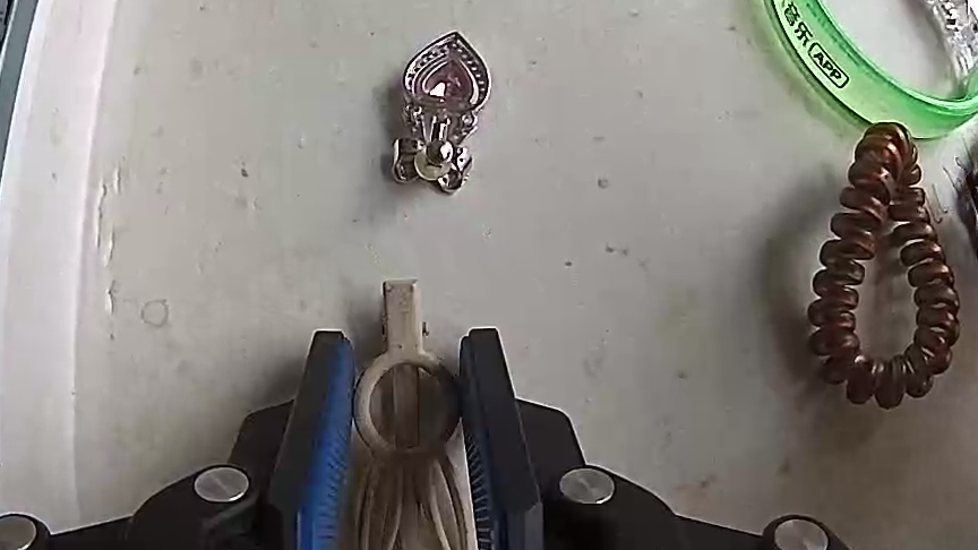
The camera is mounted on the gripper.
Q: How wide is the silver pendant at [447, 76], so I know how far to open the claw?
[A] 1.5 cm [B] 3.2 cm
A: [A] 1.5 cm
